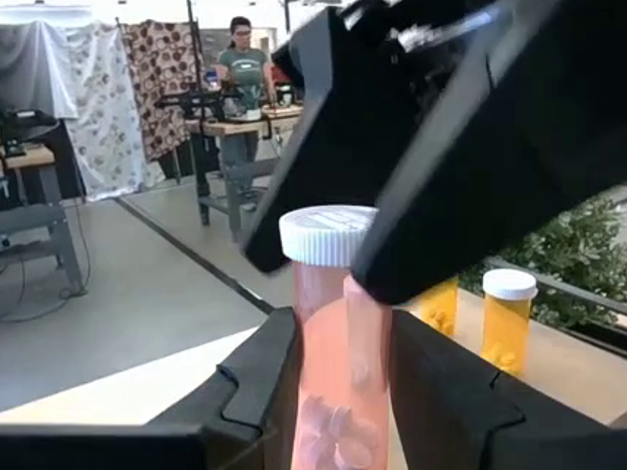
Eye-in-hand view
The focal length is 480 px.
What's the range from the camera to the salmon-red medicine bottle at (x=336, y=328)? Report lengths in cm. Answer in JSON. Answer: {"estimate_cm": 9.4}
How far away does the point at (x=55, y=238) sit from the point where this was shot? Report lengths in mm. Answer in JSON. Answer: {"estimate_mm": 2675}
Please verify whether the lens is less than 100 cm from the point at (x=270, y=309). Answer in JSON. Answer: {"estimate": false}
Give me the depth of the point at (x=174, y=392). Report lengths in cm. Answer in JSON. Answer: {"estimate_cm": 27.9}
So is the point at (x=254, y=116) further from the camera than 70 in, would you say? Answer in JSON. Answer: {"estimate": true}
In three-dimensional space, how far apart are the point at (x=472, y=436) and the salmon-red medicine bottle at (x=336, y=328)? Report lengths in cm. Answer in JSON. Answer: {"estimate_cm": 3.6}
